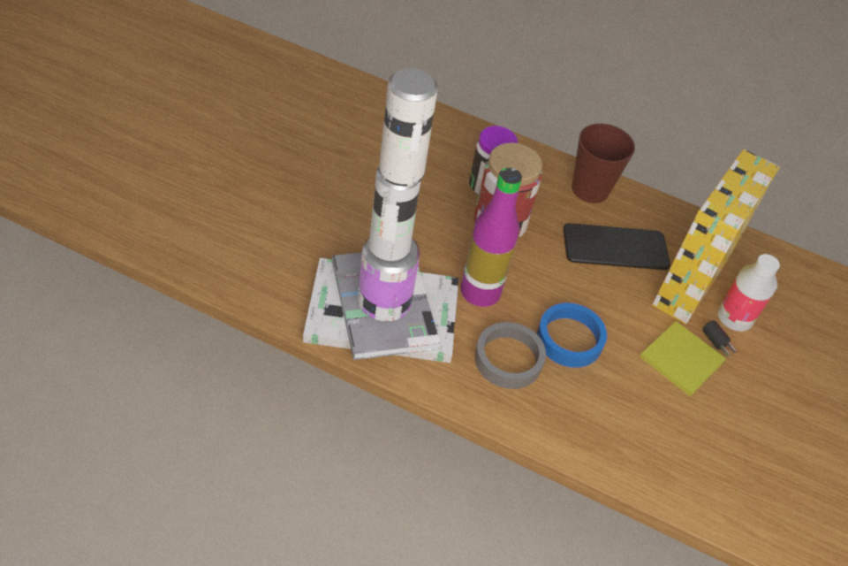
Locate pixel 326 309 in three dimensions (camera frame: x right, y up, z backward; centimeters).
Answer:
(-13.4, -3.7, -126.4)

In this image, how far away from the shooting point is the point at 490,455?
6.363 ft

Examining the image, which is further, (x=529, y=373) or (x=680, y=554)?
(x=680, y=554)

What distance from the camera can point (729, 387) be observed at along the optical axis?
128.1 centimetres

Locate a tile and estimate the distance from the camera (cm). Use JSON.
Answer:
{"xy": [683, 358], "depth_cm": 129.4}

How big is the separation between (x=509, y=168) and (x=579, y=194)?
0.338 meters

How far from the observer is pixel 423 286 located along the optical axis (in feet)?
4.241

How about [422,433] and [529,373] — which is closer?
[529,373]

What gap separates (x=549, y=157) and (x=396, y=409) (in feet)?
2.322

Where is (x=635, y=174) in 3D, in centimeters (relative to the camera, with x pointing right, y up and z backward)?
(58.6, 30.0, -255.4)

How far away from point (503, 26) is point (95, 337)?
5.335ft

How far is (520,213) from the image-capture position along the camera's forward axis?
136.0 cm

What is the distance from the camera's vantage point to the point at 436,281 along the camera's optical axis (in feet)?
4.327

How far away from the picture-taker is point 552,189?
1.493 meters

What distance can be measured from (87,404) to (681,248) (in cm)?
126.6

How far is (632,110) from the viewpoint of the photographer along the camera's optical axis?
273.1 centimetres

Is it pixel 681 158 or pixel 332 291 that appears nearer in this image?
pixel 332 291

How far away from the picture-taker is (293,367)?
2.023m
